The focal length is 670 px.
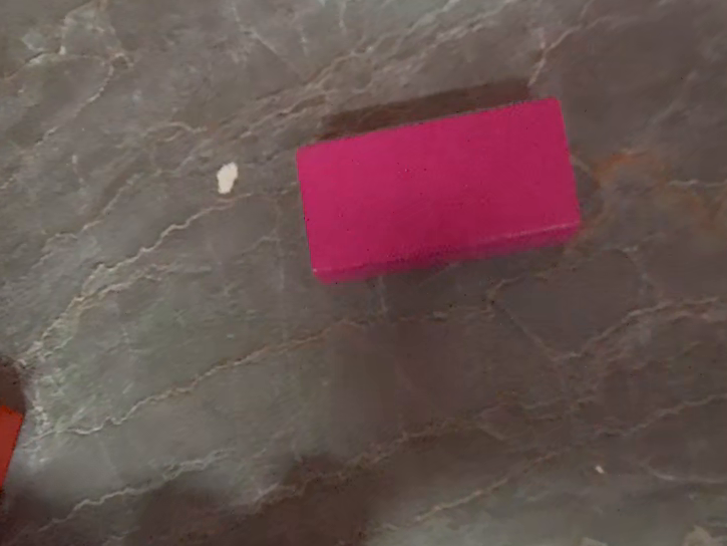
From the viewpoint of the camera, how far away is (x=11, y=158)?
0.180m

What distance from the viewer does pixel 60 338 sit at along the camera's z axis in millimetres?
171

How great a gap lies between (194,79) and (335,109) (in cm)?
3.8

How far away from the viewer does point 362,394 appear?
161mm

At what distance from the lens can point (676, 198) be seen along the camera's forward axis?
0.163 m

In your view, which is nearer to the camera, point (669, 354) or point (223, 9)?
point (669, 354)

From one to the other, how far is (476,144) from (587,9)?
4.8cm

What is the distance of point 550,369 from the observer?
158 mm

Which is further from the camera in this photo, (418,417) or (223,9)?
(223,9)

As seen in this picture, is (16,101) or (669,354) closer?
(669,354)

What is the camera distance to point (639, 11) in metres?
0.171

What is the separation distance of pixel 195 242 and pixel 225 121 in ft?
0.098

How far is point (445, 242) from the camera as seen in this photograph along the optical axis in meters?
0.151

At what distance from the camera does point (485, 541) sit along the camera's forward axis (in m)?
0.153

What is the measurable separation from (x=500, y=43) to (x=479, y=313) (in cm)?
6.3

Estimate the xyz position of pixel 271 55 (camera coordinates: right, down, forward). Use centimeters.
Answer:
(-2.4, -5.1, 17.8)

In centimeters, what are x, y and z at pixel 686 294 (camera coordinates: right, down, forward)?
(7.5, 0.5, 15.8)

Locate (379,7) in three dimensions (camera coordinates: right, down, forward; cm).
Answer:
(0.4, -6.2, 17.8)

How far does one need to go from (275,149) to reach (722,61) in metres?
0.109

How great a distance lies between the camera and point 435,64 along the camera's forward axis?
17.4 centimetres

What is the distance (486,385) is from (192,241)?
0.080m
